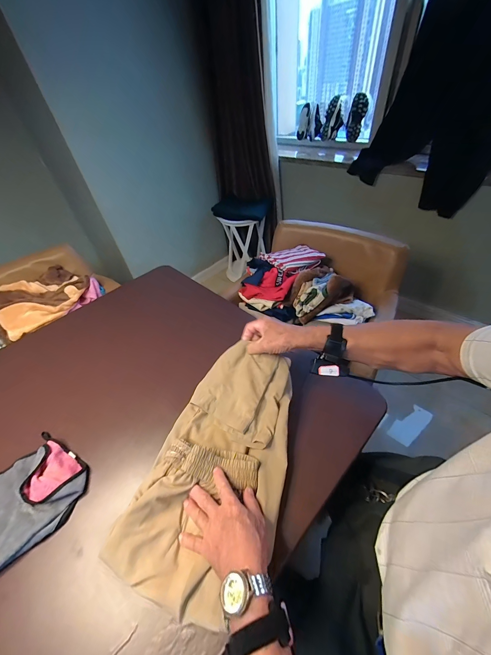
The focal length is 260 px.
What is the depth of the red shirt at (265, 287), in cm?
107.9
